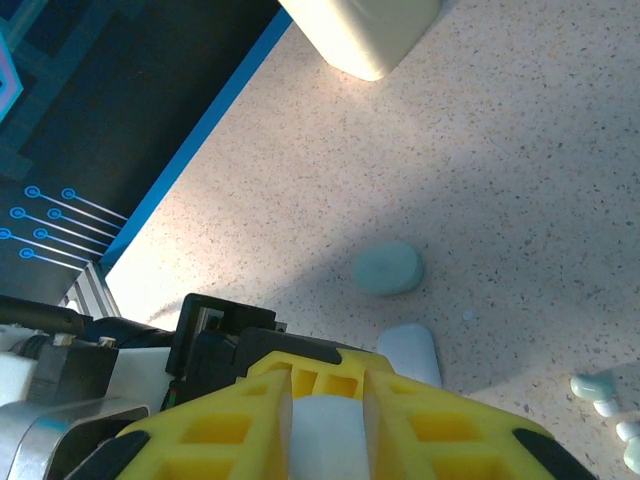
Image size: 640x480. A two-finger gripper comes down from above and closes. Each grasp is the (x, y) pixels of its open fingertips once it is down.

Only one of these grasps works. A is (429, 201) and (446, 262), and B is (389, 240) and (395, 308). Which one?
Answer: B

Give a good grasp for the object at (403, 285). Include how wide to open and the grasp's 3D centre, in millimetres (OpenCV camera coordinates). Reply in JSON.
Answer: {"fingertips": [[382, 239], [396, 312]], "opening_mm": 69, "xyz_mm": [58, 26, 340]}

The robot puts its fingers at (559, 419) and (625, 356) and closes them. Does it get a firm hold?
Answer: Yes

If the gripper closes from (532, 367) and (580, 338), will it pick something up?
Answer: No

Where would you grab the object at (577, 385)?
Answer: [[571, 409], [620, 375]]

